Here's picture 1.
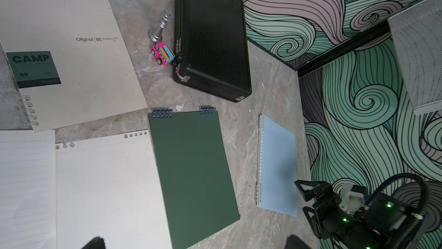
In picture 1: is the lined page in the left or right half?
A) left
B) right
A
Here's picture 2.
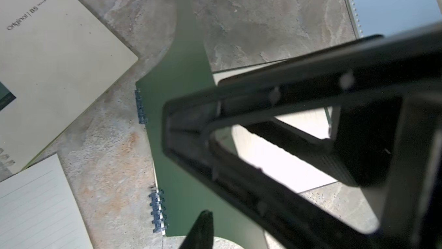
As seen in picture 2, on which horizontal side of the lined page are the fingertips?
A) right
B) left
A
